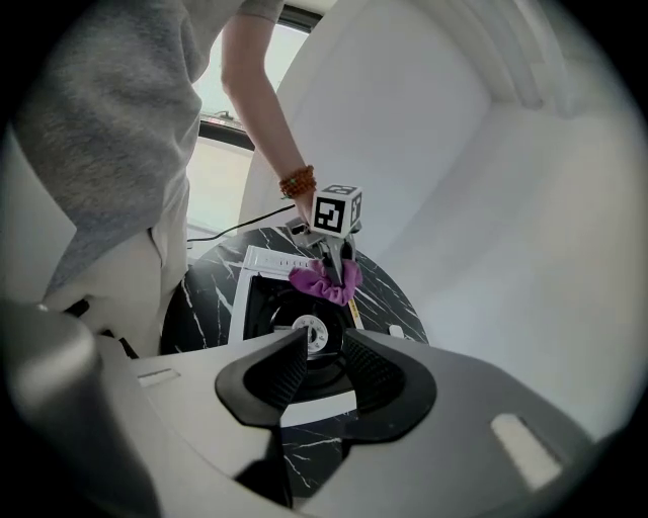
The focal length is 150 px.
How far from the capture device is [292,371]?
0.09m

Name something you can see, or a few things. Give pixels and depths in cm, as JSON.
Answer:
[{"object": "cloth", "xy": [325, 281], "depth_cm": 31.4}, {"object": "burner", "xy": [314, 331], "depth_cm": 25.9}]

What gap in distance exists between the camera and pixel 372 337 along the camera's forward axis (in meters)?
0.09

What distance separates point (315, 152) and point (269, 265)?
2.131 ft

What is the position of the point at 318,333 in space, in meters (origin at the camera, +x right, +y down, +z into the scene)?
(-0.013, 0.143, 0.258)

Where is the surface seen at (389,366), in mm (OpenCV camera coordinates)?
(32, 56, 63)

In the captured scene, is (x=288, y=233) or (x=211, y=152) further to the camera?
(x=211, y=152)

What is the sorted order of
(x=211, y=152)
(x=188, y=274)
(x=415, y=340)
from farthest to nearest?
(x=211, y=152) > (x=415, y=340) > (x=188, y=274)

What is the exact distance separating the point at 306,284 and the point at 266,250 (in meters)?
0.13

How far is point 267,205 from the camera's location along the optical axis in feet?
2.60

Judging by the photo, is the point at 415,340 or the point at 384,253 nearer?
the point at 415,340

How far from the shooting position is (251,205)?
0.77 m

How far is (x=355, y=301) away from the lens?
0.48m

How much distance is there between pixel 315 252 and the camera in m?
0.55

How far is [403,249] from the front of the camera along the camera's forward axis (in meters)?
1.03

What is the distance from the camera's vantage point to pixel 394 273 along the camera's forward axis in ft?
3.46

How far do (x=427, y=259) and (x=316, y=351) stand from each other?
2.928 feet

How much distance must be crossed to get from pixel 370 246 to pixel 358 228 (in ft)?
2.92
